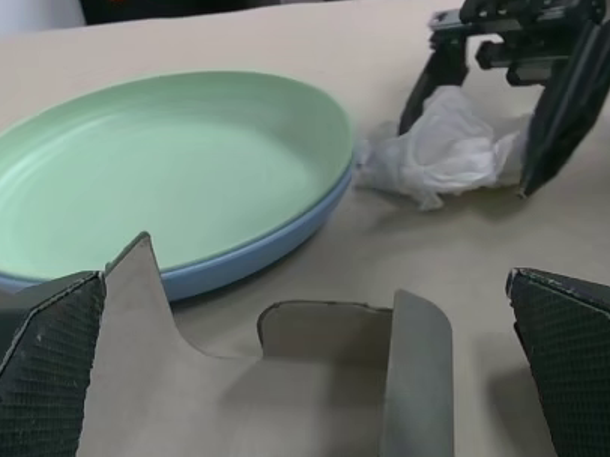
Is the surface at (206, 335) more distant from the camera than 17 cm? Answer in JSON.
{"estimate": true}
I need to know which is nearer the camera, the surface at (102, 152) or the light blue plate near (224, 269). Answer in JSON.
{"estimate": "light blue plate near (224, 269)"}
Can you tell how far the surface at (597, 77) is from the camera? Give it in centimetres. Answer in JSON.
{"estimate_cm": 24}
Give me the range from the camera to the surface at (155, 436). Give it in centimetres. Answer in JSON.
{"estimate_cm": 17}
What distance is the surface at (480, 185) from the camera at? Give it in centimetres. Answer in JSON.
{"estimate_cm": 26}
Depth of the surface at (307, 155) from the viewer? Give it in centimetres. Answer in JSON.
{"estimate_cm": 29}
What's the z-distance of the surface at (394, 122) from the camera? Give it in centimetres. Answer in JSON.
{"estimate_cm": 32}
